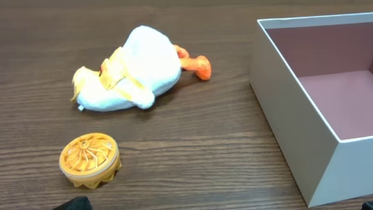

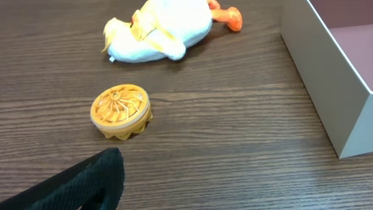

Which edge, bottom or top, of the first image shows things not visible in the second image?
Top.
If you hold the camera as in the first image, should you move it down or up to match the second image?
Down.
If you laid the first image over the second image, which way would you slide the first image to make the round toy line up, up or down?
Up.
